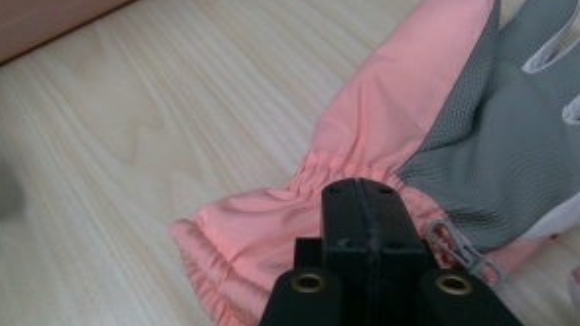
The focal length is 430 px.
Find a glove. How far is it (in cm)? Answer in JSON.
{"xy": [468, 119], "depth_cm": 14.9}
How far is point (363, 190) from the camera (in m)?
0.107
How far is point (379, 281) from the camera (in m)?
0.078
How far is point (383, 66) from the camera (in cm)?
15.8
